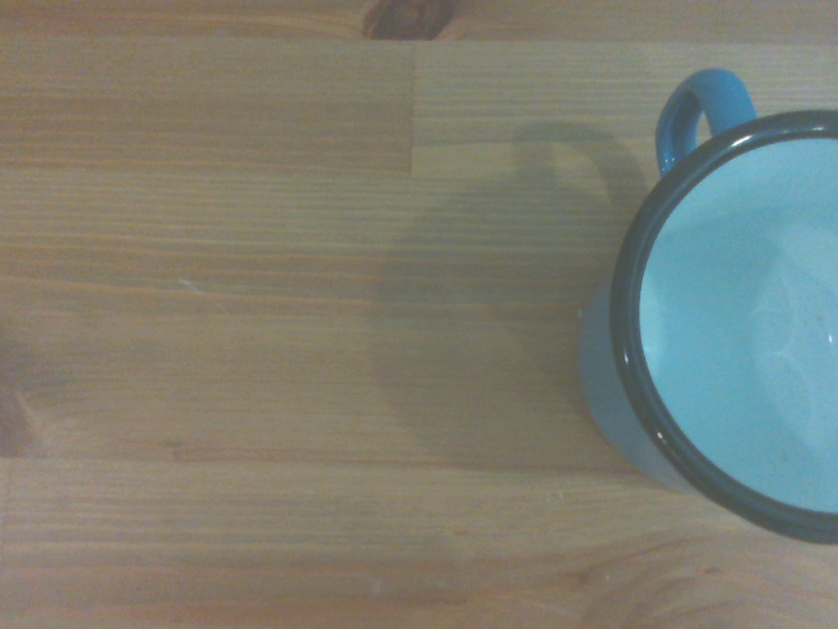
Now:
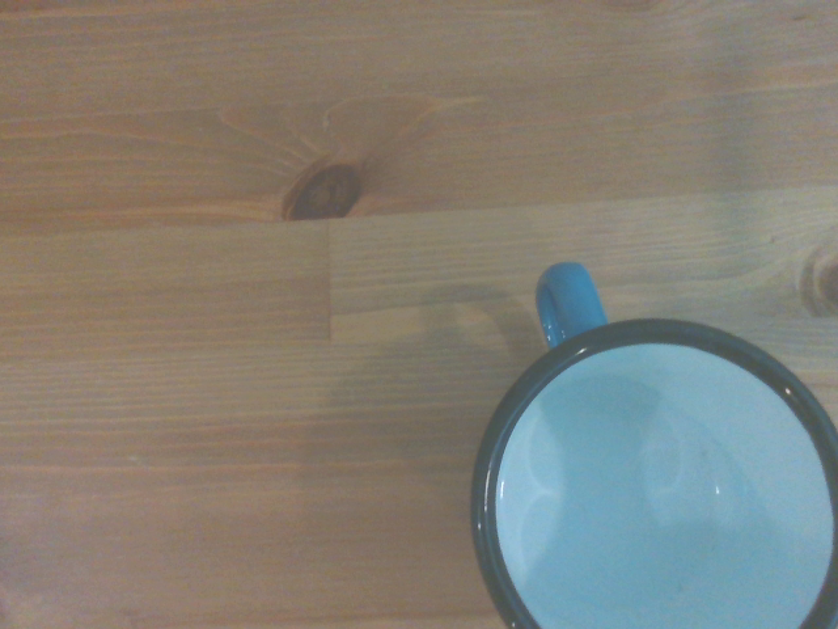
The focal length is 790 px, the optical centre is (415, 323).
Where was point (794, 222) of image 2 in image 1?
out of view
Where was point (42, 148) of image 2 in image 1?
out of view
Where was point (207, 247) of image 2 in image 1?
[279, 60]
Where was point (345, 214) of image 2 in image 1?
[433, 36]
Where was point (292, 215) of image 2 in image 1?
[374, 34]
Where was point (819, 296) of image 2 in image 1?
out of view
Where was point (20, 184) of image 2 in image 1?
out of view
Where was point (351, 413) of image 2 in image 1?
[429, 252]
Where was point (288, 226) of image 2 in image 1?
[371, 44]
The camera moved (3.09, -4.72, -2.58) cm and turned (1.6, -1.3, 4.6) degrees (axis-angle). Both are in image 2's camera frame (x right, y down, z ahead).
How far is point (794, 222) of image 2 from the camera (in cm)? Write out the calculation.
In image 1: out of view, so can't triangulate
Estimated depth ≈ 27.7 cm
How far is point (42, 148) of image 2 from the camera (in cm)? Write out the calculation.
In image 1: out of view, so can't triangulate
Estimated depth ≈ 30.2 cm
